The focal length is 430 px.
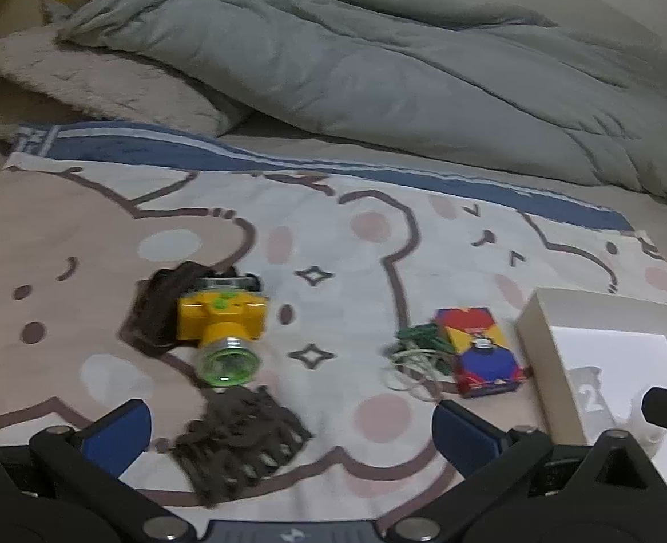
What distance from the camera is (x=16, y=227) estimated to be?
1.201ft

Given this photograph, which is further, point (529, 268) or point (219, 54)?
point (219, 54)

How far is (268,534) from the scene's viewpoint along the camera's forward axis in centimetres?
5.6

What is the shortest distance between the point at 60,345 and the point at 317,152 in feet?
1.511

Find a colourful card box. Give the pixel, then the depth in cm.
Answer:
(476, 356), 35.5 cm

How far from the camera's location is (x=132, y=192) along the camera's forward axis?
452 mm

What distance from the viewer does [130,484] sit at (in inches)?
9.30

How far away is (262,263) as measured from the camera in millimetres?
418

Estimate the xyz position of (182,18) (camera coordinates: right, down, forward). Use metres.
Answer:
(-0.198, -0.357, 0.492)

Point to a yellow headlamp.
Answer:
(222, 324)

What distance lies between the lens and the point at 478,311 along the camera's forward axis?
1.314 ft

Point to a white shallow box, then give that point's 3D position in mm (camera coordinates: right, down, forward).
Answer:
(535, 324), at (194, 47, 373)

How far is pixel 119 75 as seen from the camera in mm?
484

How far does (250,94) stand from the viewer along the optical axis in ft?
1.912

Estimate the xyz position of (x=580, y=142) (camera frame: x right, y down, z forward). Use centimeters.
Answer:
(47.7, -25.1, 69.5)

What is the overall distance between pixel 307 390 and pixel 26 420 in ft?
0.723

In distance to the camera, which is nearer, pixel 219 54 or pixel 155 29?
pixel 155 29

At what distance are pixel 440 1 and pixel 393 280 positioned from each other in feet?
2.472

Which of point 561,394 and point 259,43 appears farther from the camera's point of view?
point 259,43

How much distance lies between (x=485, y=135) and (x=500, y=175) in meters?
0.071
